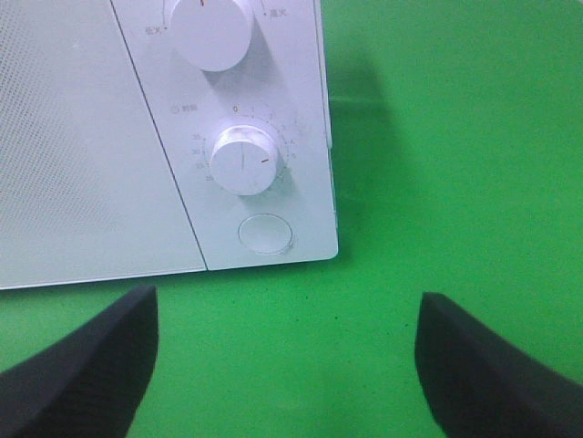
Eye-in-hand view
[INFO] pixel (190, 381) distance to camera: 27.3 cm
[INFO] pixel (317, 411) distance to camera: 24.5 cm
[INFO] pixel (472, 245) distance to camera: 31.8 cm
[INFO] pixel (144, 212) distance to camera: 28.8 cm
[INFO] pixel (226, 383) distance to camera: 26.8 cm
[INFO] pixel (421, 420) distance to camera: 23.1 cm
